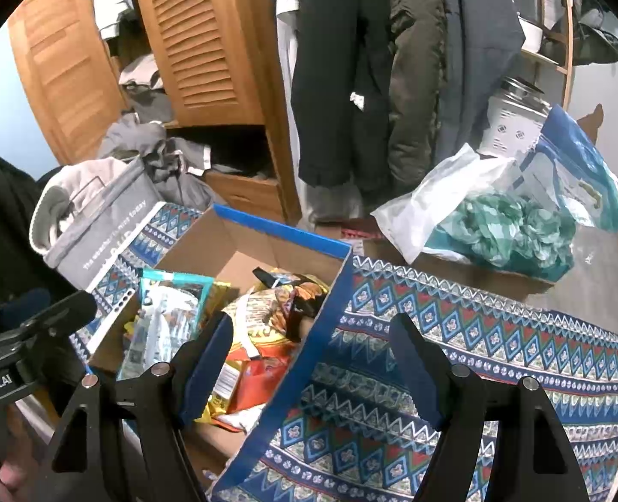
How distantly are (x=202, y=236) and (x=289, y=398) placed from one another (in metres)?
0.259

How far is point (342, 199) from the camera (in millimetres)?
802

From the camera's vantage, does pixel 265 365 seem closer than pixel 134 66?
Yes

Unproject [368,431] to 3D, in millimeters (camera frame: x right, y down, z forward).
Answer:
(67, 205, 244)

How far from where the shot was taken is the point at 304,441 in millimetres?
244

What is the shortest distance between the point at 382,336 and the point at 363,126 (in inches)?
15.92

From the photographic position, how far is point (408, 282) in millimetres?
352

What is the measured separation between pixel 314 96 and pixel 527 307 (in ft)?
1.761

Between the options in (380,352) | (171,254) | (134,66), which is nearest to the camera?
(380,352)

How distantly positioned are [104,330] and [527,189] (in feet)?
2.884

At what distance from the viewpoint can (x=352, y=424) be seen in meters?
0.250

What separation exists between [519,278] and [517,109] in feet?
1.296

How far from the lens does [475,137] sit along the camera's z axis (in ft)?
1.576

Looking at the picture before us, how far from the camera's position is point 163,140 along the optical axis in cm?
75.7

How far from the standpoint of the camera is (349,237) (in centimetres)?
81.7

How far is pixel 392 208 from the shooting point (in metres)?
0.514

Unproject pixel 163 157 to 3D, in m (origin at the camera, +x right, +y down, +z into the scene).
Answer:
(-0.514, -0.328, 0.788)

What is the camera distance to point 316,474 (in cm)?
21.5

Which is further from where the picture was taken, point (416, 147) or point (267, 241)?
point (416, 147)

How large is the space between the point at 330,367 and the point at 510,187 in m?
0.522

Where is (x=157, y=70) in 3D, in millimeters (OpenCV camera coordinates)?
(-563, -665, 688)

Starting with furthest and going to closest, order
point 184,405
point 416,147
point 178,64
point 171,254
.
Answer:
point 178,64 > point 416,147 > point 171,254 > point 184,405

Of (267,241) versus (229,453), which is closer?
(229,453)
